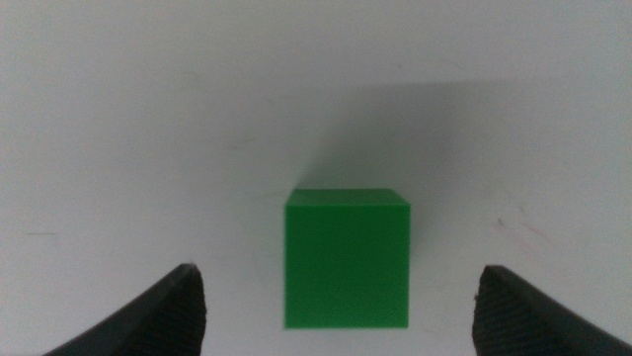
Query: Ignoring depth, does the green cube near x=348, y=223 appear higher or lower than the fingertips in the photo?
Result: higher
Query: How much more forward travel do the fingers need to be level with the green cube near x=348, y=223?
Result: 0.056 m
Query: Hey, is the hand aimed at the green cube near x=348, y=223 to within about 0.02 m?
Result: yes
